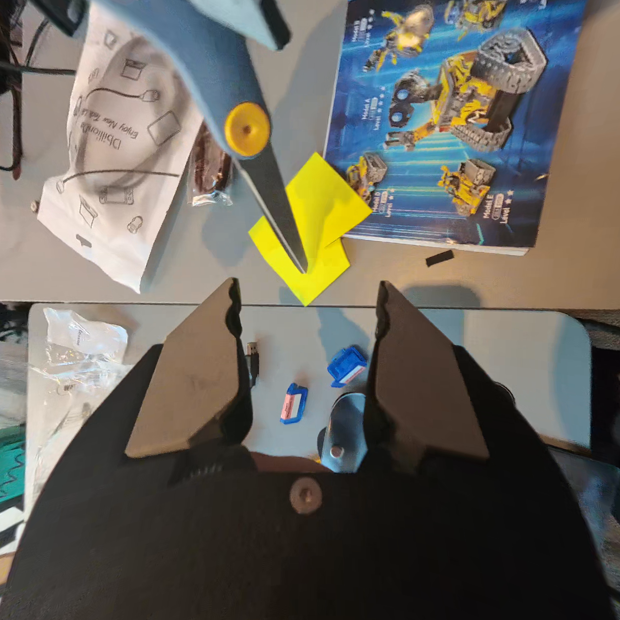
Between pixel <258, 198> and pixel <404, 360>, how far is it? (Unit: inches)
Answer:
3.8
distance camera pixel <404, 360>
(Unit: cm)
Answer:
8.4
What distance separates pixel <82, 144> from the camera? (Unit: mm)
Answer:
236
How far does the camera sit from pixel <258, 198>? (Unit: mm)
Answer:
127
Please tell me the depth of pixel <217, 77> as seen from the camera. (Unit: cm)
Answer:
8.3
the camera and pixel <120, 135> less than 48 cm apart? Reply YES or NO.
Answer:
YES
